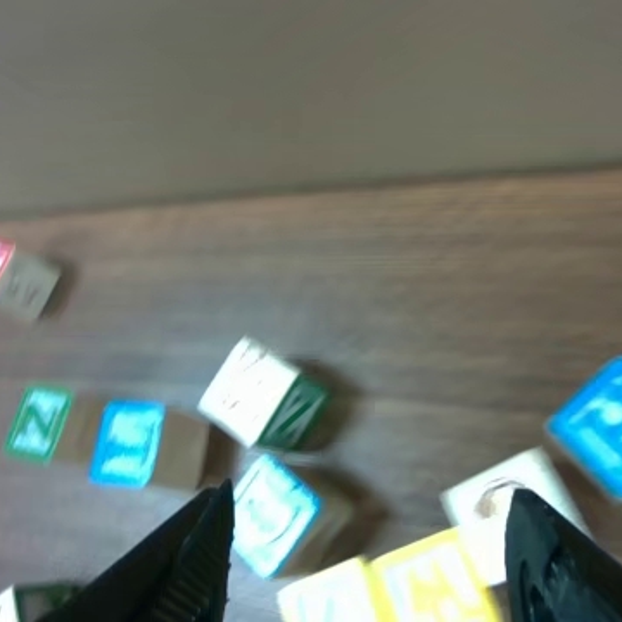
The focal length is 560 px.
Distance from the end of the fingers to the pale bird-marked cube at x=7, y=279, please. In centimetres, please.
My estimate: 26.7 centimeters.
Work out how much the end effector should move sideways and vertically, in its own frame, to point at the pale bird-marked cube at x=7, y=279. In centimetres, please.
You'd move 18.5 centimeters left and 3.2 centimeters down.
